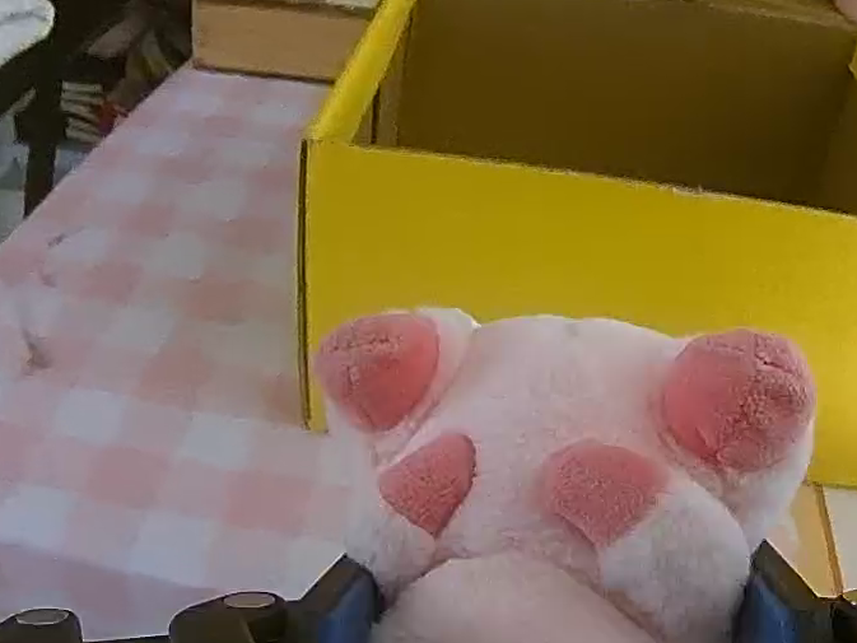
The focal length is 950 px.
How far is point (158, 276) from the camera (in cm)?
39.9
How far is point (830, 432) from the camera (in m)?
0.343
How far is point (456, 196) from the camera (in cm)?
28.1
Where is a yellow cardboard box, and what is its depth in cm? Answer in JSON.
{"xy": [652, 275], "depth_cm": 29.8}
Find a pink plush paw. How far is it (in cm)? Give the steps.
Location: (563, 503)
Endpoints: (552, 454), (646, 516)
Span in the image = sqrt((646 - 552)^2 + (516 - 454)^2) = 113 px
Physical span: about 1.5 cm
Distance from the camera = focal length * physical span / span in the image = 950 * 1.5 / 113 = 12.6 cm
